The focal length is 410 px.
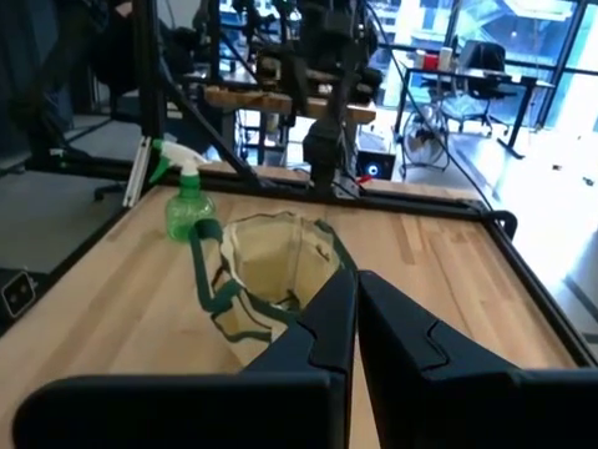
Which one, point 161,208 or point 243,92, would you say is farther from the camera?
point 243,92

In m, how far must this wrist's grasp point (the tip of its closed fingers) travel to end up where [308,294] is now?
0.430

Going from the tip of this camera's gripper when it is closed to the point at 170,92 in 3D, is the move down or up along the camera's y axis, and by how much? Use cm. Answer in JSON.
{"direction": "up", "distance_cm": 27.0}

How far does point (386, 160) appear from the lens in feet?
8.075

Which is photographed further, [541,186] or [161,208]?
[541,186]

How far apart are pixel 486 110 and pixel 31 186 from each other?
12.784 ft

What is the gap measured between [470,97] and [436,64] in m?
0.553

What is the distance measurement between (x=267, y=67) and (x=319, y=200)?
0.360 metres

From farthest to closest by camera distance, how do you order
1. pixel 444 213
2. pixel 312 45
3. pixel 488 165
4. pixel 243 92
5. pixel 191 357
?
pixel 488 165
pixel 243 92
pixel 444 213
pixel 312 45
pixel 191 357

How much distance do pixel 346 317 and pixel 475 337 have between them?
549 millimetres

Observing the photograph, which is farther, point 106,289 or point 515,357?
point 106,289

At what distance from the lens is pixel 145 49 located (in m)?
0.757

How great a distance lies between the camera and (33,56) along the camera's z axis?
310.4 cm

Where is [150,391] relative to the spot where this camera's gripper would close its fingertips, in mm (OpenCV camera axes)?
(-30, -4, -72)

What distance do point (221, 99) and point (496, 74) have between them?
9.754 feet

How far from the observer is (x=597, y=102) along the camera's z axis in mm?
3934

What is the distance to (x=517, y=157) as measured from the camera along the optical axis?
412.9cm

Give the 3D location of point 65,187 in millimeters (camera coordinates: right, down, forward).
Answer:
(-1533, -242, 2751)

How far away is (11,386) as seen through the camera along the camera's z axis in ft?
1.424

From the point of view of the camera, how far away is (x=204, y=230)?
463mm

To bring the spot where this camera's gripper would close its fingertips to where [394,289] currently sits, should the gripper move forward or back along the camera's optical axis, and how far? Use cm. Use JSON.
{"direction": "back", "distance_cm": 1.7}

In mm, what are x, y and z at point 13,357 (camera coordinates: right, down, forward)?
(-316, 147, 466)

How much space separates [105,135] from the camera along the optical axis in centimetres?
349.8

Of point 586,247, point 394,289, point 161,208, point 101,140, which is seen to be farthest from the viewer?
point 101,140

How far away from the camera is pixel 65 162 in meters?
0.912

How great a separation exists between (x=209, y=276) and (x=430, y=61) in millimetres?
3703

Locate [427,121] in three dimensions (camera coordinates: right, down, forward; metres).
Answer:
(1.178, -0.936, 3.615)
